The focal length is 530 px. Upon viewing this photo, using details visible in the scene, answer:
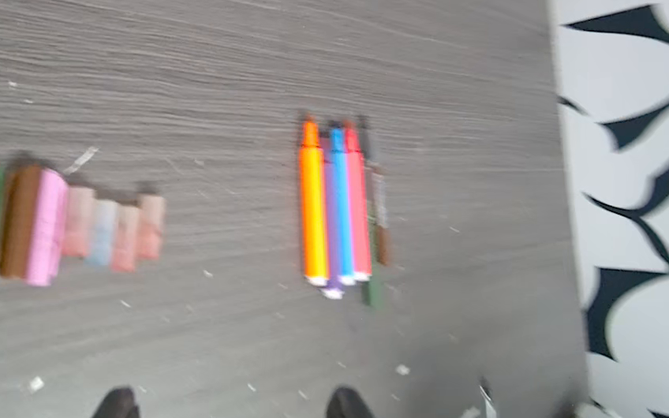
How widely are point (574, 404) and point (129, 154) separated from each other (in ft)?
2.129

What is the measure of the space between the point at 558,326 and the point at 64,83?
2.139 feet

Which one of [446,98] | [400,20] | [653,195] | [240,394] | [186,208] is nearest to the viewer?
[186,208]

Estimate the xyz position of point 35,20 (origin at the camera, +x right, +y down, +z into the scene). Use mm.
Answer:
(-174, -102, 271)

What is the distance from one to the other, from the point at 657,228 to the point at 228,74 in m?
0.648

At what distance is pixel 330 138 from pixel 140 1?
0.616ft

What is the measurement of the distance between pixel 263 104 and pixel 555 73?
528mm

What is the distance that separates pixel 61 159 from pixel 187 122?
0.092 metres

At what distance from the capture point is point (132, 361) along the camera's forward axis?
32.2cm

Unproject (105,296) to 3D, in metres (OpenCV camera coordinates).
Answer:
(-0.138, 0.049, 0.308)

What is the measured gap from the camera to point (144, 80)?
0.325 metres

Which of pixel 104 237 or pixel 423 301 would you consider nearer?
pixel 104 237

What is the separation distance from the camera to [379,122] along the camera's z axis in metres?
0.504

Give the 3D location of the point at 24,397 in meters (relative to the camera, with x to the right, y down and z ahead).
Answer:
(-0.168, 0.095, 0.275)

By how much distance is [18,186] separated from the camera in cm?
25.9

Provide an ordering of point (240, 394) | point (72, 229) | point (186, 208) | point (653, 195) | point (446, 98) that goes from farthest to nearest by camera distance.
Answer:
point (653, 195), point (446, 98), point (240, 394), point (186, 208), point (72, 229)

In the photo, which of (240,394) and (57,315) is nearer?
(57,315)

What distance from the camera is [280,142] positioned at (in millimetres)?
413

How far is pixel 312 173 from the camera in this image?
1.379 ft

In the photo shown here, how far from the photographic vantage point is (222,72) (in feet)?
1.219

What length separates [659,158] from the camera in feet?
2.578

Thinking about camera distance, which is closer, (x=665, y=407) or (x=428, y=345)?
(x=428, y=345)

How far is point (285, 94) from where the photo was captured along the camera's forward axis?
41.8cm
